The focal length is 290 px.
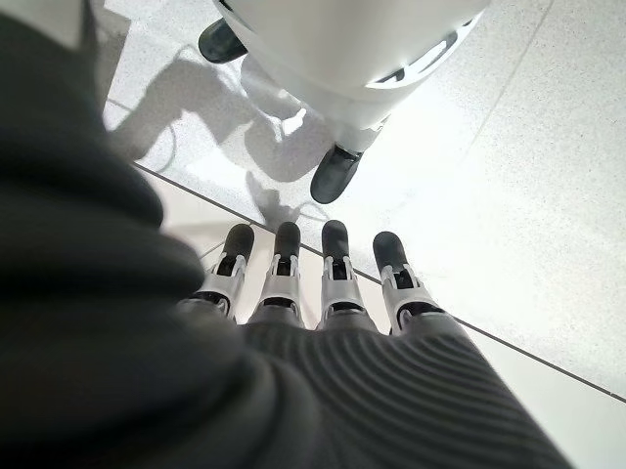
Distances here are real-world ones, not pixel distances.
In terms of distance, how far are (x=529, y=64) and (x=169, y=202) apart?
0.62 meters

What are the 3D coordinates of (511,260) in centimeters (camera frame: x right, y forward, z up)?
(42.0, 54.7, -4.7)

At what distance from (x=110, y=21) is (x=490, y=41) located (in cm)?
72.7

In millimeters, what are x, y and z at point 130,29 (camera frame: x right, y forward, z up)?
(-324, 599, 424)

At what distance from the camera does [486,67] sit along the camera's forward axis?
1.578 ft

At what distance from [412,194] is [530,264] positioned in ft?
0.84

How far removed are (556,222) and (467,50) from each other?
13.30 inches

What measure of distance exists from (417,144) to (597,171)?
29.8 centimetres

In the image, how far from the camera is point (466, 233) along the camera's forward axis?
0.55m

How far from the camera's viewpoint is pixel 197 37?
0.58 metres

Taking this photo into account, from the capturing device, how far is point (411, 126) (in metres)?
0.52

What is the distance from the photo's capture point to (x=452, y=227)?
551 mm

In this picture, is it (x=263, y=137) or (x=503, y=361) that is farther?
(x=263, y=137)

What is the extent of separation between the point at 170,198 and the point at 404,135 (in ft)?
1.39

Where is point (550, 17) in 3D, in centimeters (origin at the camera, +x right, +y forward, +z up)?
(41.7, 44.7, 34.7)

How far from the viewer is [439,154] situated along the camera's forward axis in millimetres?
524

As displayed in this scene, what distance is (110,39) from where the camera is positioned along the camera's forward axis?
60.9 cm

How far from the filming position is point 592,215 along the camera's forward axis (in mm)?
499

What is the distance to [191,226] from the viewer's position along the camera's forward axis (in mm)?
412

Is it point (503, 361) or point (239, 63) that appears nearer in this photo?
point (503, 361)
